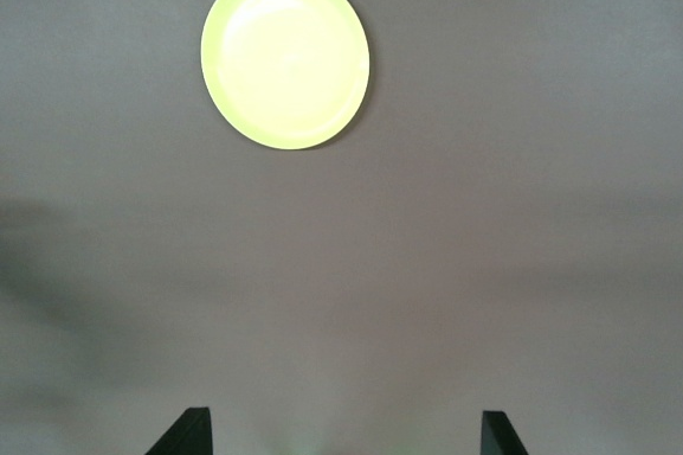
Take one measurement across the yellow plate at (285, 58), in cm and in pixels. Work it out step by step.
Physical size ≈ 18.5 cm
Edge pixels: (201, 59), (369, 59)
Size in pixels = 369 − 201 = 168 px
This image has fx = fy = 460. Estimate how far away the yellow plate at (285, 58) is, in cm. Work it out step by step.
Depth = focal length × physical size ÷ size in pixels = 460 × 18.5 ÷ 168 = 50.7 cm
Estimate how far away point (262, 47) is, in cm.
50.3
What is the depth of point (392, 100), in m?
0.521
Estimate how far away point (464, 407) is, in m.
0.662
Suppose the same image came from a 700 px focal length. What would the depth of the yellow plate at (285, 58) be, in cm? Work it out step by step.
Depth = focal length × physical size ÷ size in pixels = 700 × 18.5 ÷ 168 = 77.1 cm
